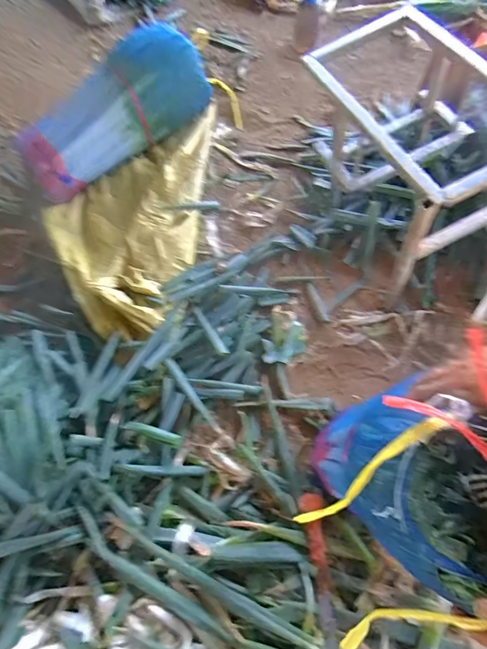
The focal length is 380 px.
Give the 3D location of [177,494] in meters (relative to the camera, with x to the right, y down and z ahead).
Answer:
(-0.177, 0.453, 1.023)

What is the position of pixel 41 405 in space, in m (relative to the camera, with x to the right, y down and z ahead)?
(-0.539, 0.217, 1.025)

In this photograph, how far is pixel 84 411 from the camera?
3.391ft

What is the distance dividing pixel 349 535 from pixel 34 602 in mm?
784

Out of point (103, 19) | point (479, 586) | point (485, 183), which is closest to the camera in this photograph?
point (479, 586)

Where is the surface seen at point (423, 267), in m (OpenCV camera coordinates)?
(0.551, -0.173, 1.174)

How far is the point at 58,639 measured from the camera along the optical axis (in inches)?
35.20

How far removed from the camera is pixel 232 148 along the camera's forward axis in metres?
1.39

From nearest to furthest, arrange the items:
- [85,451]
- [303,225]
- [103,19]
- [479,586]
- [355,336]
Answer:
[479,586] → [85,451] → [355,336] → [303,225] → [103,19]

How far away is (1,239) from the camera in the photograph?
4.409 feet

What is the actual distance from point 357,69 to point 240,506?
1.52 metres

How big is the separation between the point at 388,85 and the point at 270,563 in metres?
1.61

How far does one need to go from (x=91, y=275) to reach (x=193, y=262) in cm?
32.1

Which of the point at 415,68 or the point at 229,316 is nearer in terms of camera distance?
the point at 229,316

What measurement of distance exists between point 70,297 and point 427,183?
1.03 meters

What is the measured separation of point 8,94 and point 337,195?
53.94 inches

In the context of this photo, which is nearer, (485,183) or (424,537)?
(424,537)

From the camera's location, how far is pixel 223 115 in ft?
4.62

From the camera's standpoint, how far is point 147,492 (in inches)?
40.15

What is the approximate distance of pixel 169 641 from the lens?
2.767 feet

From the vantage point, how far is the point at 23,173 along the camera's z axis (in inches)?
54.31

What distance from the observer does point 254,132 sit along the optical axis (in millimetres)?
1414
